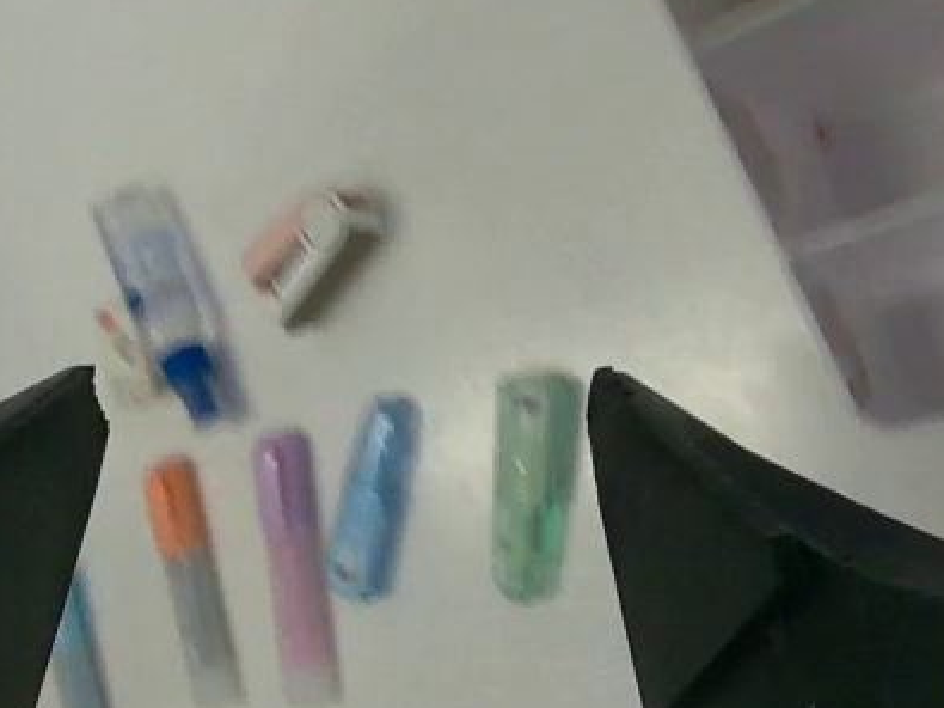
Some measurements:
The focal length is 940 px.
Input: Does the blue marker at <371, 513> have a width larger than 0.52 inches? Write 1 for yes and 0 for no.
Output: 1
Input: Need the blue marker at <371, 513>'s length. I need it in inches.
Output: 3.3 inches
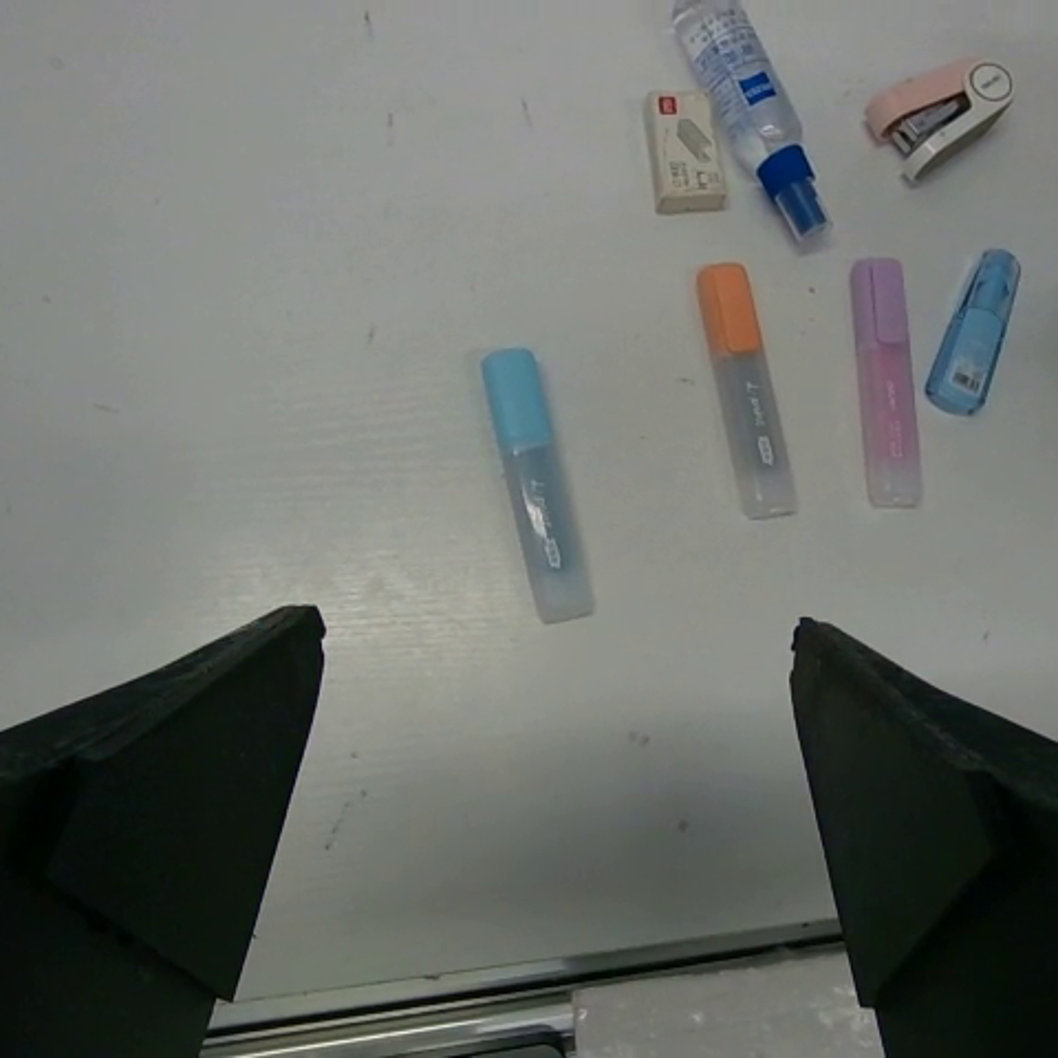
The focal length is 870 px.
Input: Does the small white staple box have a width larger than 0.67 inches? Write 1 for yes and 0 for no.
Output: 1
Input: Need the pink stapler's length. I need it in inches.
Output: 2.3 inches
